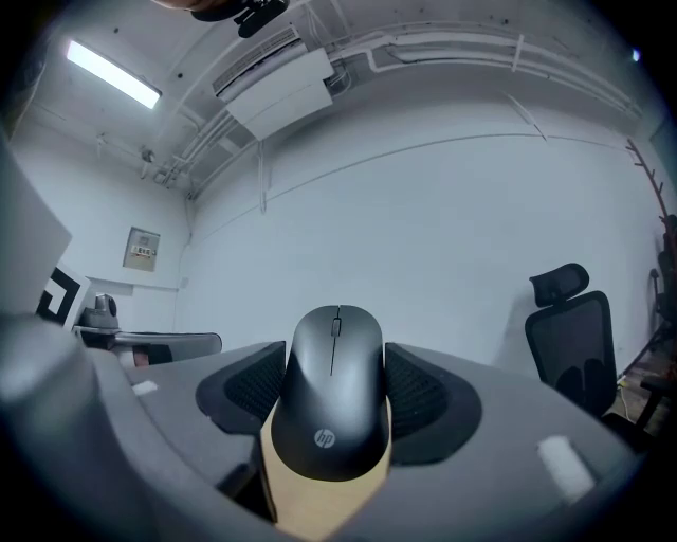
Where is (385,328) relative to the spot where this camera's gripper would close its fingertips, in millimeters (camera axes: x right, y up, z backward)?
(263, -278, -704)

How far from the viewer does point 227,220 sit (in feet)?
5.237

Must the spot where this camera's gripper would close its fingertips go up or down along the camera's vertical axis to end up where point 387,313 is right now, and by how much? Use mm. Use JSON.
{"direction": "down", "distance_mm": 198}

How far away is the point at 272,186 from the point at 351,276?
1.188m

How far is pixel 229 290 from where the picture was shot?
136.3cm

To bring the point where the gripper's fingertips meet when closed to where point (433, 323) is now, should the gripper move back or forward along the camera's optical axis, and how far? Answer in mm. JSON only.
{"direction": "forward", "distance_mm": 618}

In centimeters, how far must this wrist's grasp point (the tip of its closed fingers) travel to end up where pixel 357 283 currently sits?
81.9

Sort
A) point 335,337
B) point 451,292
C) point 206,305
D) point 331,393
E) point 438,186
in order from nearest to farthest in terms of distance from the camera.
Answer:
point 331,393, point 335,337, point 451,292, point 438,186, point 206,305

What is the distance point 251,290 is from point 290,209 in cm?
74.7

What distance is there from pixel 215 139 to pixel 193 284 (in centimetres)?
191.6

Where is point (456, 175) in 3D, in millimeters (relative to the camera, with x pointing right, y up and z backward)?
(743, 577, -788)

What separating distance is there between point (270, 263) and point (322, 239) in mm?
472

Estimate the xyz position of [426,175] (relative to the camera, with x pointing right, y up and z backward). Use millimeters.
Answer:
(566, 586, -863)

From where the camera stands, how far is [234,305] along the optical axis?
129.6cm

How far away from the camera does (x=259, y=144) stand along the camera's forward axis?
147.2 cm

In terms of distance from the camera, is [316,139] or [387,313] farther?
[316,139]

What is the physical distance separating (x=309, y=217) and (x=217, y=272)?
1.233m

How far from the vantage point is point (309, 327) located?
9.5cm

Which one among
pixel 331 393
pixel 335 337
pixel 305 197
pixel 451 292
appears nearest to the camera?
pixel 331 393

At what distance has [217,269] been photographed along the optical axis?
1514 mm

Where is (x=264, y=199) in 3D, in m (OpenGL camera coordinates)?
(-0.694, 0.644, -1.385)

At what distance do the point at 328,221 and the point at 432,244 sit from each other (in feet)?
2.181

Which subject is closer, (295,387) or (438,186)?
(295,387)

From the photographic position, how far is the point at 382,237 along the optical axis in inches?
35.72

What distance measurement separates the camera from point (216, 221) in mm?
1722

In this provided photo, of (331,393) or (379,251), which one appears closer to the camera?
(331,393)

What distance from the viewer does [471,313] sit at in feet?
2.154
